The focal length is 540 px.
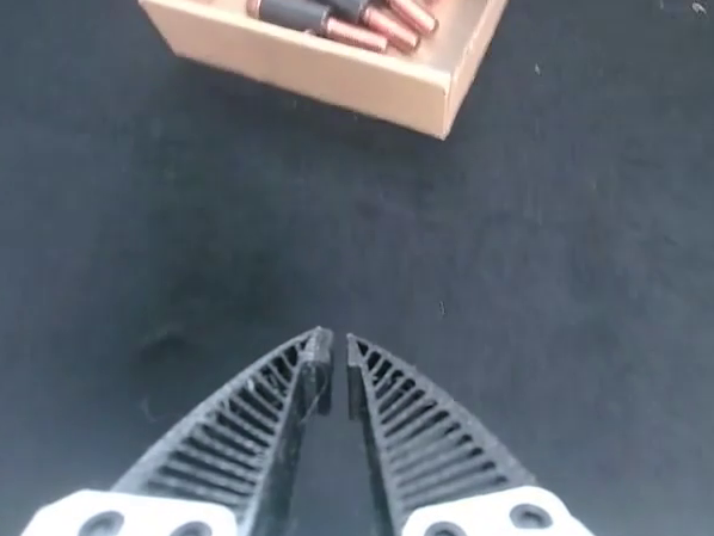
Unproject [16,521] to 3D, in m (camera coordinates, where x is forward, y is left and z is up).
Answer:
(0.233, 0.146, -0.109)

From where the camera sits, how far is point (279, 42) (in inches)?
9.75

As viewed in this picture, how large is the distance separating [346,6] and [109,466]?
0.253m

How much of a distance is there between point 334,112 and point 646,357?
0.185 meters

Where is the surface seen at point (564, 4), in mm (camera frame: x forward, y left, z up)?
(285, -109, 139)

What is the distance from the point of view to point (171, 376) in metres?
0.249

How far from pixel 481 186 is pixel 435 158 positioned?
2.7 centimetres

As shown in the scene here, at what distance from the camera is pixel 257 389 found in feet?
0.366

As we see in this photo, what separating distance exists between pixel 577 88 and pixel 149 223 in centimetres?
22.4

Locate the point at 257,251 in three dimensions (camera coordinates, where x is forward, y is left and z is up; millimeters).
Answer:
(264, 49, 8)

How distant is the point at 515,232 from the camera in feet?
0.816

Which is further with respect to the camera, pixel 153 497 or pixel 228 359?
pixel 228 359

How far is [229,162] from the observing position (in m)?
0.280

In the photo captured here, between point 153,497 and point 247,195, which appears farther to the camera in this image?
point 247,195

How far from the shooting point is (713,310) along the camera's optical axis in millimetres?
228

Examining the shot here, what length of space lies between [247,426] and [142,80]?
0.864 feet

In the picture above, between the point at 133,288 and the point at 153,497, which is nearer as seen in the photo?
the point at 153,497

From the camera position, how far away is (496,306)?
23.9 cm

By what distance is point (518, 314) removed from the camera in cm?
23.7

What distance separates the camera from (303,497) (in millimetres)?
226

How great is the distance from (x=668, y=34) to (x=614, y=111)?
2.15 inches
